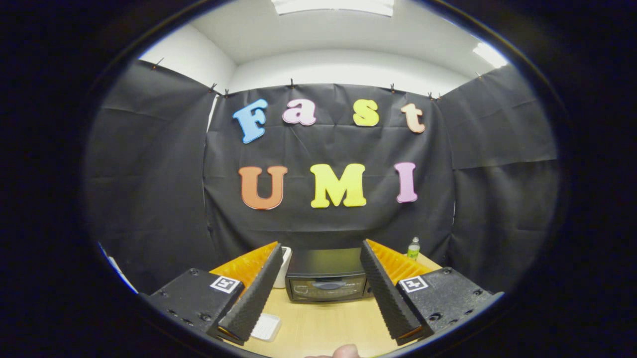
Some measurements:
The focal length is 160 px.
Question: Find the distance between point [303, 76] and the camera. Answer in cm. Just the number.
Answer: 116.3

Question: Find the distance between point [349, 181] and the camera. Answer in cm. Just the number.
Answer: 99.7

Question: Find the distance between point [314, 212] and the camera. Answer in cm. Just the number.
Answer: 96.0

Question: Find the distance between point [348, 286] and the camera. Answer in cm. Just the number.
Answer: 41.8

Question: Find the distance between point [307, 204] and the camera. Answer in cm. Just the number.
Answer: 96.5

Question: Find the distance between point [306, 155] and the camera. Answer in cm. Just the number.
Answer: 100.6

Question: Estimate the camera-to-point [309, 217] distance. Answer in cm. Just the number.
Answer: 95.2

